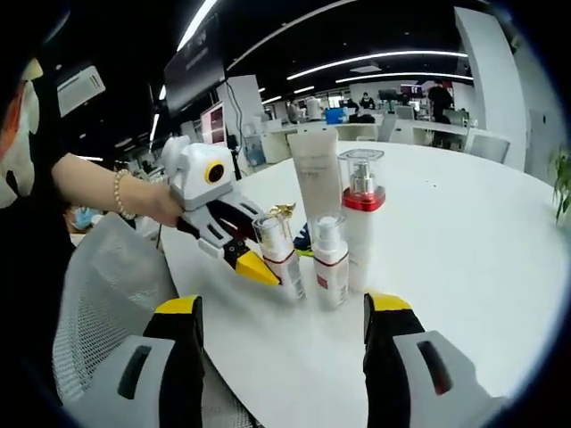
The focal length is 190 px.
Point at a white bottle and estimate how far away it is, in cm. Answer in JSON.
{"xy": [330, 245], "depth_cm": 15.7}
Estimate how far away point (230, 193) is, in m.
0.245
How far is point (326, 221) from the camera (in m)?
0.156
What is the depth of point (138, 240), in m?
0.342
